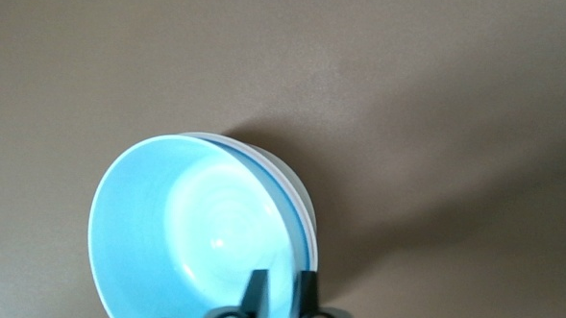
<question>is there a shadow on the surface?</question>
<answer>yes, there is</answer>
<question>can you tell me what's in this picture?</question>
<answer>a light blue cup or bowl seems to be nested in a whitish one on a plain brownish-grey surface, with dark gripper tips at the bottom edge.</answer>
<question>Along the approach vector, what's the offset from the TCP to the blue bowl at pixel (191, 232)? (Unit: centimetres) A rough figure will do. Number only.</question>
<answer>6</answer>
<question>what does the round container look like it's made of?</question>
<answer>probably plastic</answer>
